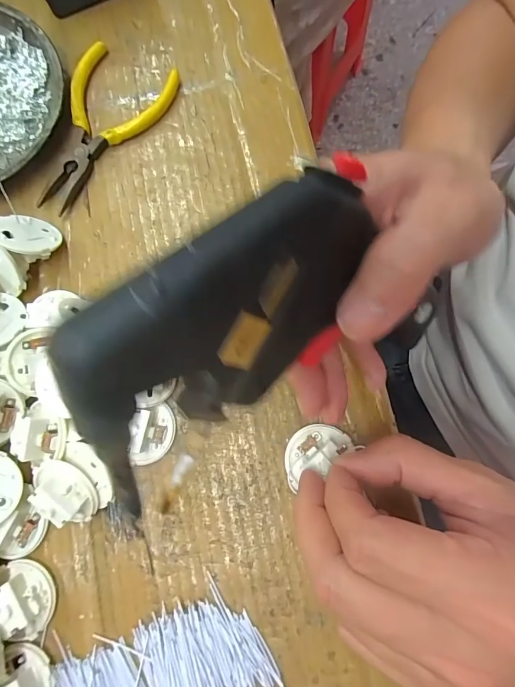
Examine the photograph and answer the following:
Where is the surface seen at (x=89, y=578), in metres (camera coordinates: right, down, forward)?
(-0.092, 0.128, 0.210)

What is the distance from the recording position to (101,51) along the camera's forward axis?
25.4cm

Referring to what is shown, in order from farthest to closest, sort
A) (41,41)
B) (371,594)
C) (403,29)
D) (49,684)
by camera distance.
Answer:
1. (403,29)
2. (41,41)
3. (49,684)
4. (371,594)

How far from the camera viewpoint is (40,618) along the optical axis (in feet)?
0.665

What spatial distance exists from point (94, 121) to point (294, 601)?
32.2 centimetres

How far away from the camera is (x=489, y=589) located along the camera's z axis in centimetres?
12.3

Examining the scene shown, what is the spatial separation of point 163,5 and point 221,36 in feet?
0.161

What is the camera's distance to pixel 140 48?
10.15 inches

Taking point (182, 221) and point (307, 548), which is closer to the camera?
point (307, 548)

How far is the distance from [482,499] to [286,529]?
100mm

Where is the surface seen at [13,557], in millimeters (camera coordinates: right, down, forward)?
(-134, 117, 208)

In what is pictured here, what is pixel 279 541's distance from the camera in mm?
214

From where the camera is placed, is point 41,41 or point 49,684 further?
point 41,41

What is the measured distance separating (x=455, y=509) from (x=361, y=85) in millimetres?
1295

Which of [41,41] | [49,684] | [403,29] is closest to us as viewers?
[49,684]

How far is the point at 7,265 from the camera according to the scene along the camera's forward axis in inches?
8.50

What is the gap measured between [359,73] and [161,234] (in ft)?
3.986

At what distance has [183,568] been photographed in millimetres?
212

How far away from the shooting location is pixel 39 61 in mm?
247

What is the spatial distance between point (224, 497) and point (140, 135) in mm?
237

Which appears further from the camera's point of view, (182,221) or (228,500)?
(182,221)

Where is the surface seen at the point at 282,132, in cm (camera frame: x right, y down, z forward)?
(1.6, -14.1, 24.8)

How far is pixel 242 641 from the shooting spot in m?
0.203
